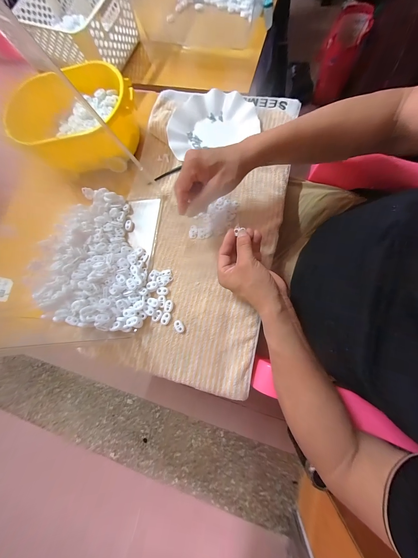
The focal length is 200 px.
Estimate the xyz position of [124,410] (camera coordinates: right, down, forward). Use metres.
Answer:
(-0.348, 0.541, 0.828)

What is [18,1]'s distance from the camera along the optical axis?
0.496 m

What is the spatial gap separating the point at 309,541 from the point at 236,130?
1.050m

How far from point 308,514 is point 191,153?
0.957 metres

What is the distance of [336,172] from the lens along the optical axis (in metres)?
0.445

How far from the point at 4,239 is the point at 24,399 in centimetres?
87.0

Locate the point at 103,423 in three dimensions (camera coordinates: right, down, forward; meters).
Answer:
(-0.435, 0.598, 0.832)

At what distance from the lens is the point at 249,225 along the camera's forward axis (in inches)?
15.09

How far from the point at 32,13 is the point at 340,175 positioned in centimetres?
87.8

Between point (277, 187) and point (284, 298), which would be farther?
point (277, 187)

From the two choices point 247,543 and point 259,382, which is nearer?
point 259,382

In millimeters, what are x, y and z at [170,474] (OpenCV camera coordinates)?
(-144, 729, 751)

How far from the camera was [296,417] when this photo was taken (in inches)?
10.08

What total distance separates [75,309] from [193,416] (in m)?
0.701

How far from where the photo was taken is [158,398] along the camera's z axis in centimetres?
84.0

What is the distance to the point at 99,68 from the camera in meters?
0.375

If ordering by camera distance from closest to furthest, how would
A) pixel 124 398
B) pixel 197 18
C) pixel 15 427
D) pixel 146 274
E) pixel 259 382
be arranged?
pixel 259 382, pixel 146 274, pixel 197 18, pixel 124 398, pixel 15 427

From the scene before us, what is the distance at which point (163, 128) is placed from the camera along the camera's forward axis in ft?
1.454

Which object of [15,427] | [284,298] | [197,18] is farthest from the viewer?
[15,427]

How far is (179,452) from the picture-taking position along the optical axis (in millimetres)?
769

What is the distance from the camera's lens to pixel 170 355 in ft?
1.172

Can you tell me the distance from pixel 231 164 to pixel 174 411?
2.932 ft

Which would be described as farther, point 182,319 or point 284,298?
point 182,319
